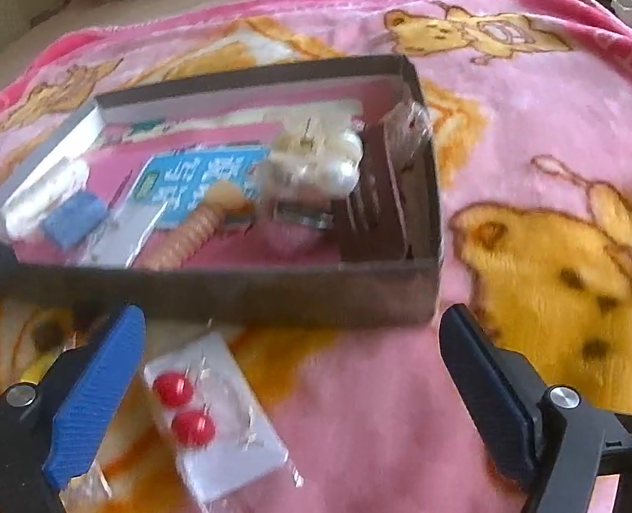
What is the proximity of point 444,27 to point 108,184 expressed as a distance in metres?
0.403

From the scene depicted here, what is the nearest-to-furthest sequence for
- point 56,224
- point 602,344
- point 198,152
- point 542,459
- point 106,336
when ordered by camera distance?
point 542,459 → point 106,336 → point 602,344 → point 56,224 → point 198,152

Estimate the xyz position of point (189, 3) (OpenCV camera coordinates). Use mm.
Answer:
(-310, -616, 873)

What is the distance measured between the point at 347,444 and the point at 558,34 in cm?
46.8

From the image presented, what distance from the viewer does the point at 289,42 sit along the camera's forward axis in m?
0.462

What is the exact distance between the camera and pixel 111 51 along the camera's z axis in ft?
1.876

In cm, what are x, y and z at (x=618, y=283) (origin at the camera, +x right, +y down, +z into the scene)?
(14.4, 1.8, 16.6)

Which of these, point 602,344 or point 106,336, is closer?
point 106,336

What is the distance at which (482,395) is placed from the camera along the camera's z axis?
0.295 ft

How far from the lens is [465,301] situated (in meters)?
0.186

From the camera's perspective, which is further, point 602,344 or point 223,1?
point 223,1

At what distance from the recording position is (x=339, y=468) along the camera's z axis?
5.79 inches

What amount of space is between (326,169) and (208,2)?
2.896 feet

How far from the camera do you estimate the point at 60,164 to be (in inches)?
10.08

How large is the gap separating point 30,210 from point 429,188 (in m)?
0.245

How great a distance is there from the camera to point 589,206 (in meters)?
0.208

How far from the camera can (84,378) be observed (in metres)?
0.082

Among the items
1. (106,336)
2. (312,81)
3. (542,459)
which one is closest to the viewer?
(542,459)

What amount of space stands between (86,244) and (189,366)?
0.118 metres

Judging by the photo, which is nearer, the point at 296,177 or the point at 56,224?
the point at 296,177

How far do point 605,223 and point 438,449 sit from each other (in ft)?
0.511

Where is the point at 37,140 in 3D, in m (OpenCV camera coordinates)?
(-0.319, -0.124, 0.398)

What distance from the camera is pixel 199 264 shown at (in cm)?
22.4
